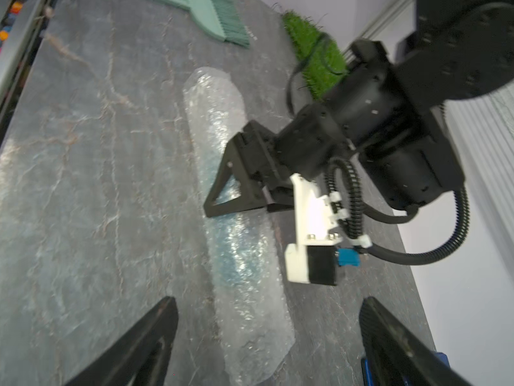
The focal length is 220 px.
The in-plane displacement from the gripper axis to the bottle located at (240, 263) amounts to 3 centimetres left and 7 centimetres down.
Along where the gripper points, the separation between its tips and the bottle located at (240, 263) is 10 centimetres.
